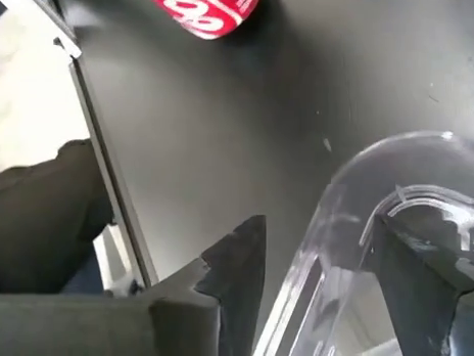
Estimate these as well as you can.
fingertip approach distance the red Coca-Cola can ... 125 millimeters
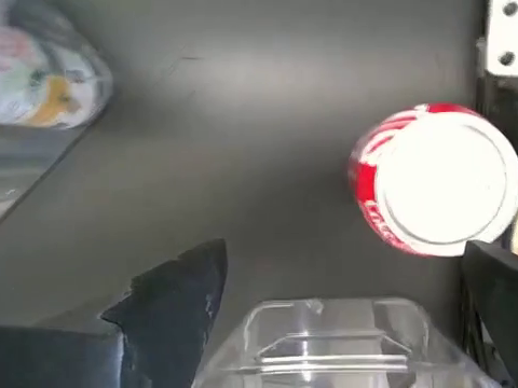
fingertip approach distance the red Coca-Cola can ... 33 millimeters
